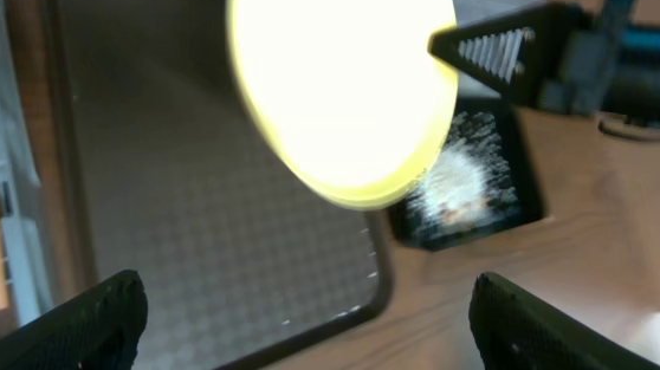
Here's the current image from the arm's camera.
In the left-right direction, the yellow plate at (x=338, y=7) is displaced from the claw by 0.021 meters right.
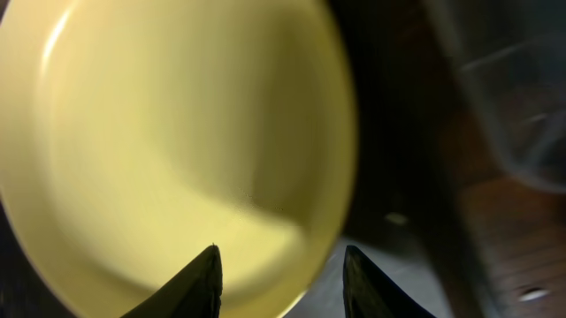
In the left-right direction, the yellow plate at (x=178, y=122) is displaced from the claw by 0.047 meters left.
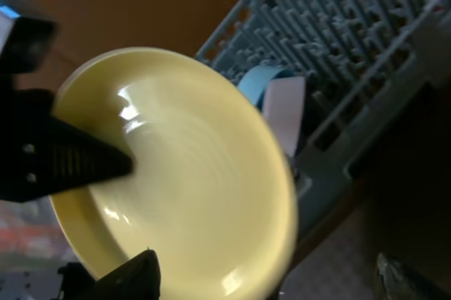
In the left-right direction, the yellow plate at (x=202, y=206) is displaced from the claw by 0.043 meters left.
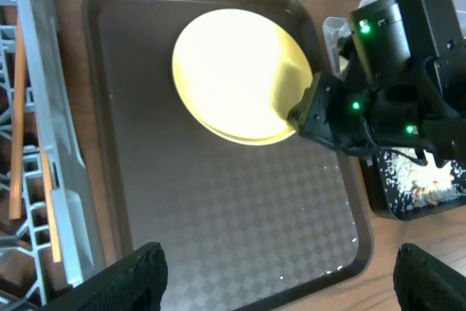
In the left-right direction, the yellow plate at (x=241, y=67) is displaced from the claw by 0.046 meters left.
